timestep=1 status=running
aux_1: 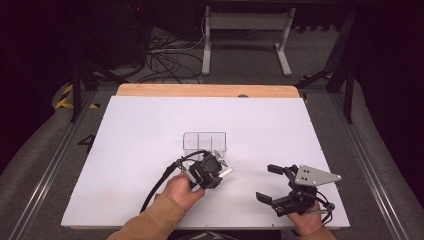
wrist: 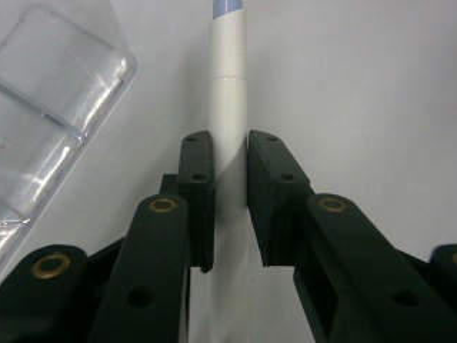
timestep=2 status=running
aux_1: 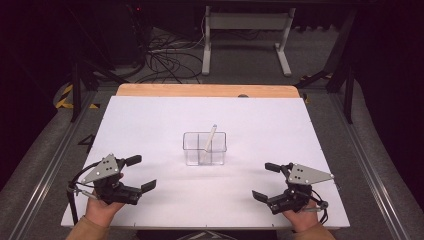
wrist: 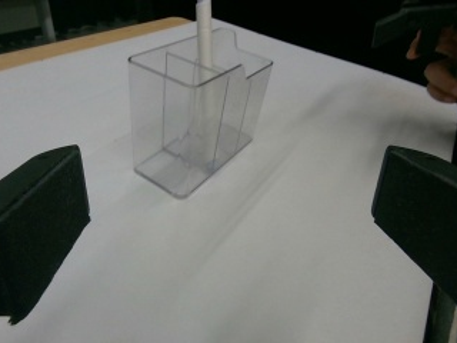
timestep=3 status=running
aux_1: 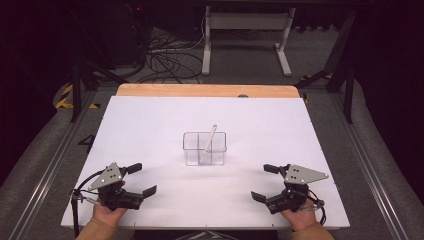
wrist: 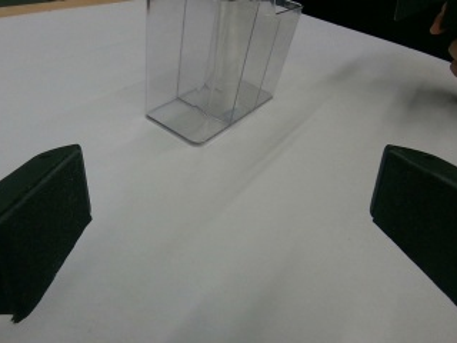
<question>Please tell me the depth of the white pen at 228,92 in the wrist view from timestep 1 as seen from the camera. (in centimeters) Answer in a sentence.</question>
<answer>The camera is separated from the white pen at 228,92 in the wrist view from timestep 1 by 9.6 cm.</answer>
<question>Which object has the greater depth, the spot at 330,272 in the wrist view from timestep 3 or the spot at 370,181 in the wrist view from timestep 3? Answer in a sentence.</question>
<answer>Given the spot at 330,272 in the wrist view from timestep 3 and the spot at 370,181 in the wrist view from timestep 3, the farther one from the lens is the spot at 370,181 in the wrist view from timestep 3.</answer>
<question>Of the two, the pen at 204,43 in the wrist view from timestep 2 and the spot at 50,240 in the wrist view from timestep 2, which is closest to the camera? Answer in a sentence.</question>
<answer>Comparing how far the pen at 204,43 in the wrist view from timestep 2 and the spot at 50,240 in the wrist view from timestep 2 are from the camera, the nearer is the spot at 50,240 in the wrist view from timestep 2.</answer>
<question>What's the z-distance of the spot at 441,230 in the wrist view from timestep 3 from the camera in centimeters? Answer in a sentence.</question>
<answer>The depth at the spot at 441,230 in the wrist view from timestep 3 is 7.4 cm.</answer>
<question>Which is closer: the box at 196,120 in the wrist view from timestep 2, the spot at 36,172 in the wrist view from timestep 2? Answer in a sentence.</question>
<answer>Measured from the camera, the closer of the box at 196,120 in the wrist view from timestep 2 and the spot at 36,172 in the wrist view from timestep 2 is the spot at 36,172 in the wrist view from timestep 2.</answer>
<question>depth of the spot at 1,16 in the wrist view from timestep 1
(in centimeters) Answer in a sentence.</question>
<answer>The distance from the camera to the spot at 1,16 in the wrist view from timestep 1 comes out to 13.9 cm.</answer>
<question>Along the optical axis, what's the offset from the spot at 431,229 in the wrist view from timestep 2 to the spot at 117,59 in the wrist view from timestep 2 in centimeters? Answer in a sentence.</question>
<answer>The distance from the camera to the spot at 117,59 in the wrist view from timestep 2 minus the distance to the spot at 431,229 in the wrist view from timestep 2 comes out to 38.3 cm.</answer>
